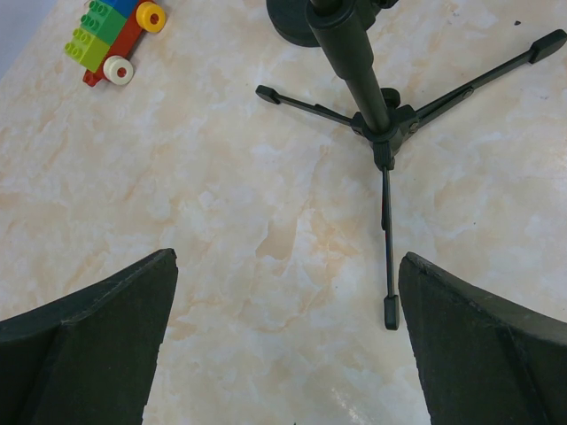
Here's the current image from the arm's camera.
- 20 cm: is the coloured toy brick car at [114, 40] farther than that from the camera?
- Yep.
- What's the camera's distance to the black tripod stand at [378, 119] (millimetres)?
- About 218 mm.
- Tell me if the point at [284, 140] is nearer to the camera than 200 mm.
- Nope.
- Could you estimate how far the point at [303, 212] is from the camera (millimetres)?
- 296 mm, roughly.
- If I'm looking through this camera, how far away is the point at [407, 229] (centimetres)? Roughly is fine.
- About 26 cm from the camera.
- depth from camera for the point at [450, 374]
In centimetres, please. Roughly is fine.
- It's roughly 10 cm from the lens.
